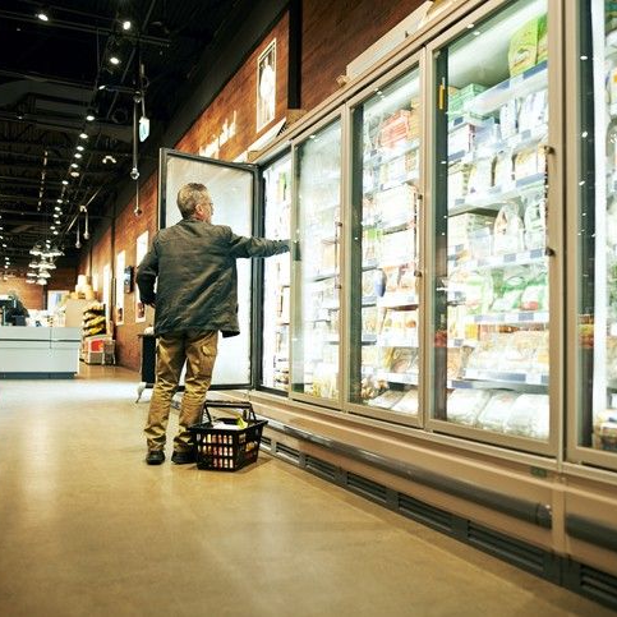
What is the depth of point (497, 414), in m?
2.934
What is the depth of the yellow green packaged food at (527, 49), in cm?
291.6
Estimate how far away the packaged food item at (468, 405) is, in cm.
307.4
